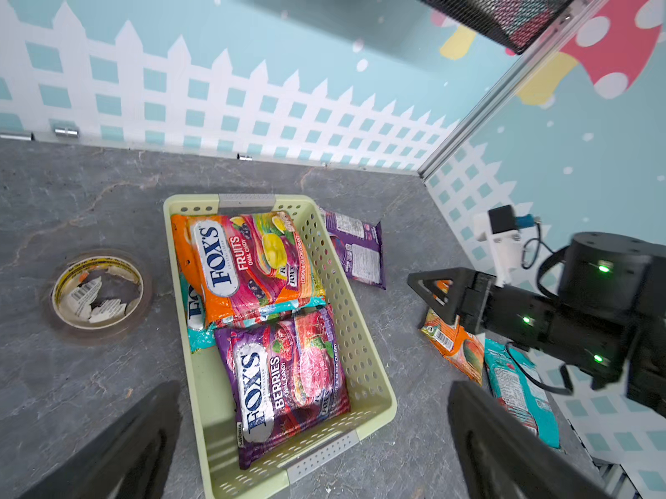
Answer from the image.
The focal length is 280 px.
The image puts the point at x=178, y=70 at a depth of 39.0 centimeters.
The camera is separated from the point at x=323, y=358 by 35.1 centimeters.
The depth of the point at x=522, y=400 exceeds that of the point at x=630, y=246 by 25.3 centimeters.
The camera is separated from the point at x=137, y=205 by 37.5 centimeters.
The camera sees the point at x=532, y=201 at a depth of 68.5 centimeters.
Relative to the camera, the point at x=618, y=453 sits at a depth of 59.6 centimeters.
